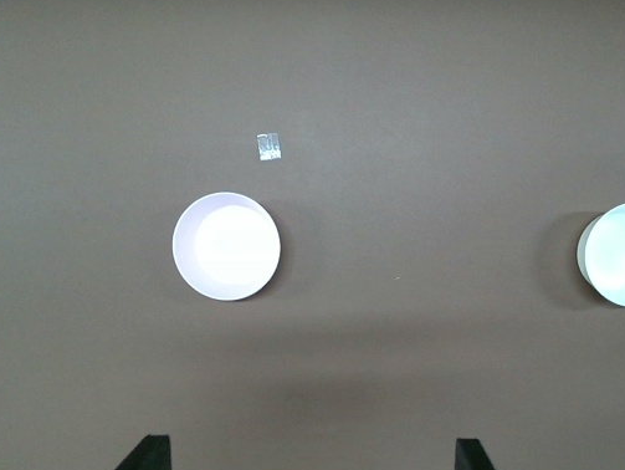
I need the actual distance from the spot at [623, 211] to the spot at [336, 167], not the on-screen one.
About 33.6 cm, straight-line.
So how far away from us is the spot at [367, 405] in this picture?
Depth: 58.2 cm.
Estimate the camera's range to the spot at [594, 29].
The depth is 54.3 cm.
how far away is the spot at [208, 97] from the spot at [367, 405]
Estimated: 41.5 cm.
Please compute the straight-line distance between the spot at [594, 29] and the spot at [272, 460].
My estimate is 64.3 cm.
